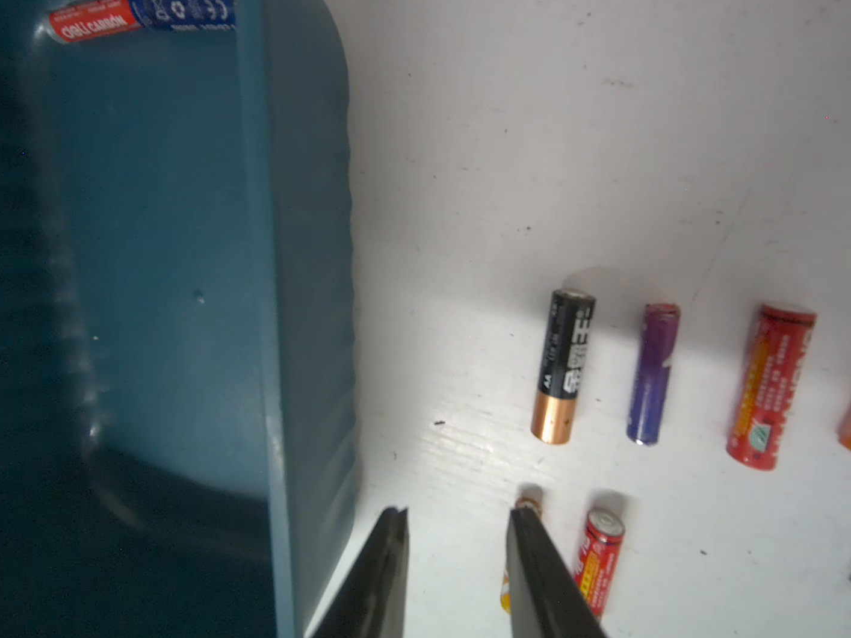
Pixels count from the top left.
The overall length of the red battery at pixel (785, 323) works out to 47 mm.
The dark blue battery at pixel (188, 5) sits 134 mm from the camera.
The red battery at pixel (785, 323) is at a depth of 114 mm.
